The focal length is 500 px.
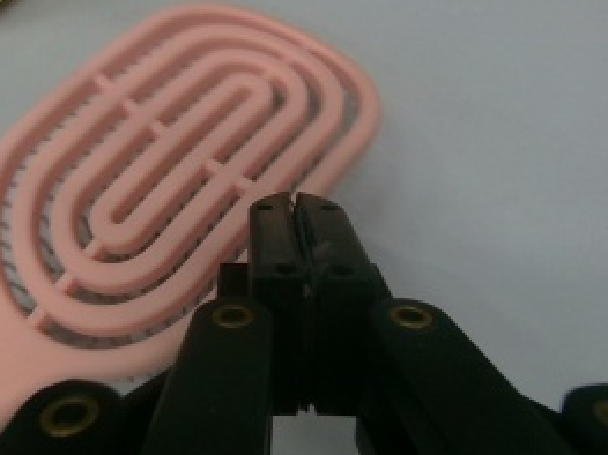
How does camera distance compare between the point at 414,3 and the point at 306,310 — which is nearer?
the point at 306,310

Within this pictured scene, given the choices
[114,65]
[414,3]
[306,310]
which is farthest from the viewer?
[414,3]

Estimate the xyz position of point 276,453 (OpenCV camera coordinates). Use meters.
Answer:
(-0.007, 0.056, 0.127)

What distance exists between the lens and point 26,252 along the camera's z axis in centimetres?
11.3

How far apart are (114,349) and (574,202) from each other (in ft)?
0.472

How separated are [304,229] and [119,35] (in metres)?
0.125

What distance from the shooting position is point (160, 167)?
0.450ft

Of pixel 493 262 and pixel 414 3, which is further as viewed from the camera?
pixel 414 3

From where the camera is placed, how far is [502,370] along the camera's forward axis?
0.142 metres

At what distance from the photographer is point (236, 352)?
66mm

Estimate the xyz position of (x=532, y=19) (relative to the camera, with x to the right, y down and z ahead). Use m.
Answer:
(0.087, -0.080, 0.201)

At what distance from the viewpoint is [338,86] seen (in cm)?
15.8

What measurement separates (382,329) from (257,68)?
116mm

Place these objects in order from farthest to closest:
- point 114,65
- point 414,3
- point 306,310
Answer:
point 414,3
point 114,65
point 306,310

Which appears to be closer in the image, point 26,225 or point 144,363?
point 144,363

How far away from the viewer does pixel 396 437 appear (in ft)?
0.223

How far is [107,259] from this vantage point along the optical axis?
121mm

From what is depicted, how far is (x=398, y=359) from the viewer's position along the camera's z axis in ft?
0.218

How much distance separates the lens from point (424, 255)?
0.154 meters

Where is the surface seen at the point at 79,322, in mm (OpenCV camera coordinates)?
(-48, 20, 103)

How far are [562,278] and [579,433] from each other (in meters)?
0.105

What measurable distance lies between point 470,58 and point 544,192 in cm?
5.7
